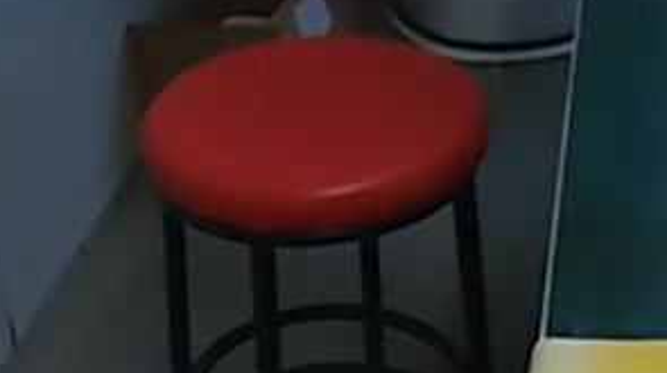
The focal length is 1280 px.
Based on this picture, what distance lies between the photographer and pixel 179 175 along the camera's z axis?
1183mm

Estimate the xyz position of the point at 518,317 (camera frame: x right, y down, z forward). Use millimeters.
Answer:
(205, 146, 1419)

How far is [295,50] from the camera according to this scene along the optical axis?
1413 millimetres

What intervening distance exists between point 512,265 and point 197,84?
15.28 inches

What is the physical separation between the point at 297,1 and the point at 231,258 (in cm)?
114.6

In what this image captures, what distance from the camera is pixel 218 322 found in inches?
55.13

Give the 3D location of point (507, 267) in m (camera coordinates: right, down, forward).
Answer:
(0.188, 0.088, 1.388)

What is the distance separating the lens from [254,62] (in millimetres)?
1423

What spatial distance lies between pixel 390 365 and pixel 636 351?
48.15 inches

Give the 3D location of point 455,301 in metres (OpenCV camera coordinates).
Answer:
(0.142, 0.134, 1.488)

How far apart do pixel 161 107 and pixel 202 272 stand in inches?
8.55

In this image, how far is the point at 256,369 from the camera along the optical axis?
1.36 meters

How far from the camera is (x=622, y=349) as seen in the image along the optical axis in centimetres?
40.9

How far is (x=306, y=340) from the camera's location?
155.6 centimetres

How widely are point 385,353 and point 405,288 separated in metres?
0.11

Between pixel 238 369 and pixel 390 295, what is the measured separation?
0.26 m

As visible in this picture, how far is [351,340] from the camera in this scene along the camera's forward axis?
1.61m

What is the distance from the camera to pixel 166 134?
1.27 metres
